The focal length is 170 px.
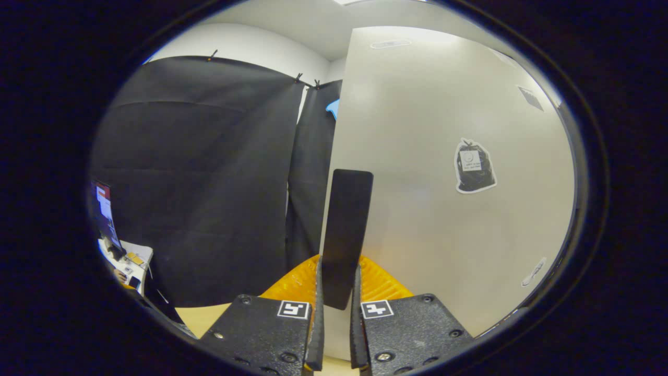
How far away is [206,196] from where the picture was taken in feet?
2.11

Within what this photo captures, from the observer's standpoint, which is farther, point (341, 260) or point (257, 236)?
point (257, 236)

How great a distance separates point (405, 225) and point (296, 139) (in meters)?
0.93

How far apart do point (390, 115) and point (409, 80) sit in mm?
71

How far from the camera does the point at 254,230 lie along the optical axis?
798 mm

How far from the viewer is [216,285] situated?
634 mm

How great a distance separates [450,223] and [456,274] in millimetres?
69

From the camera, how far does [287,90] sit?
2.726 feet

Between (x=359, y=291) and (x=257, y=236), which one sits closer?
(x=359, y=291)

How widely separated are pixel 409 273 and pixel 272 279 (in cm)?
101.4

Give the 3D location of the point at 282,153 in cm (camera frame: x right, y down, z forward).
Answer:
(-30.1, -25.2, 89.2)

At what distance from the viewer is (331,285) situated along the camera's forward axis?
13.3 centimetres

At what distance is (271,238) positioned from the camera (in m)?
0.88

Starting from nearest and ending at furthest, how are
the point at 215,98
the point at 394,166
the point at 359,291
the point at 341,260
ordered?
1. the point at 359,291
2. the point at 341,260
3. the point at 394,166
4. the point at 215,98

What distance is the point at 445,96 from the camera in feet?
0.44

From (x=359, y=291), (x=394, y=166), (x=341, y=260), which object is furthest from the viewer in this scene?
(x=394, y=166)

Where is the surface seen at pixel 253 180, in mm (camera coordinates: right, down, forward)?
(-421, -69, 785)

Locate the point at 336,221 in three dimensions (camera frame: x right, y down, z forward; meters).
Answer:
(0.001, 0.029, 0.143)

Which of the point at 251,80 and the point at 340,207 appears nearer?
the point at 340,207

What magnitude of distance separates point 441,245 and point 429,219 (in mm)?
35

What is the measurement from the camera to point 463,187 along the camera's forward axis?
0.13 metres

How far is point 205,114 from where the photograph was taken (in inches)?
20.83

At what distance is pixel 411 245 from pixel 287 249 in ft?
3.03
